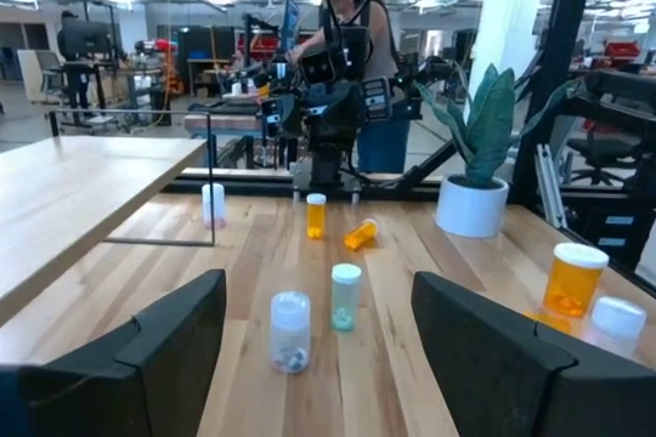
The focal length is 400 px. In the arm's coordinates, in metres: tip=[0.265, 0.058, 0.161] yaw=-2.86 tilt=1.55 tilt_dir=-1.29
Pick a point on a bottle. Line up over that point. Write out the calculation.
Bottle: pixel (290, 304)
Where the gripper would land: below the picture
Gap right in the picture ~ -0.011 m
Gap up in the picture ~ 0.183 m
Picture right, in the arm's axes = (cos(yaw), sin(yaw)) = (cos(-2.86), sin(-2.86)) = (-0.961, -0.278)
Picture up, in the arm's axes = (-sin(yaw), cos(yaw)) = (0.278, -0.961)
Move = gap right * picture right + gap up * picture up = -0.011 * (-0.961, -0.278) + 0.183 * (0.278, -0.961) = (0.061, -0.173) m
New position = tip + move = (0.265, 0.058) + (0.061, -0.173) = (0.326, -0.115) m
Length of the move = sqrt(0.061**2 + (-0.173)**2) = 0.183 m
Lined up to begin with (within 0.02 m)? 0.183 >= 0.02, so no
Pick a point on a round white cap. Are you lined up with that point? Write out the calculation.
Round white cap: pixel (582, 255)
Where the gripper would land: below the picture
Gap right in the picture ~ 0.285 m
Gap up in the picture ~ 0.264 m
Picture right, in the arm's axes = (cos(yaw), sin(yaw)) = (cos(-2.86), sin(-2.86)) = (-0.961, -0.278)
Picture up, in the arm's axes = (-sin(yaw), cos(yaw)) = (0.278, -0.961)
Move = gap right * picture right + gap up * picture up = 0.285 * (-0.961, -0.278) + 0.264 * (0.278, -0.961) = (-0.200, -0.333) m
New position = tip + move = (0.265, 0.058) + (-0.200, -0.333) = (0.065, -0.275) m
Length of the move = sqrt((-0.200)**2 + (-0.333)**2) = 0.388 m
Lined up (within 0.02 m)? 0.388 >= 0.02, so no
